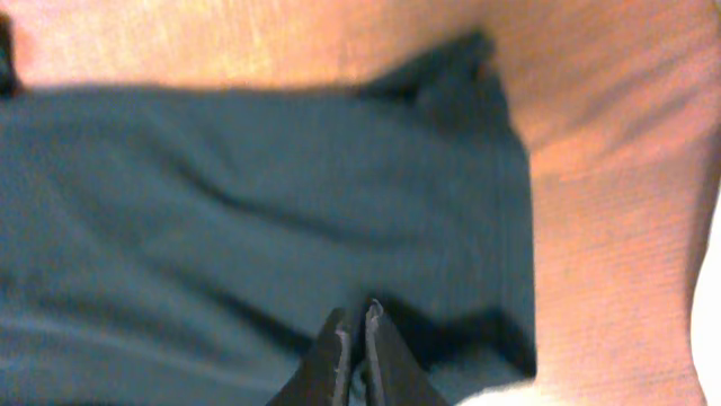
remaining fingertip advance to the fabric @ x=216, y=213? (in m) Answer: 0.149 metres
Say whether the arm needs to shift left or right to align with the fabric @ x=216, y=213. Answer: left
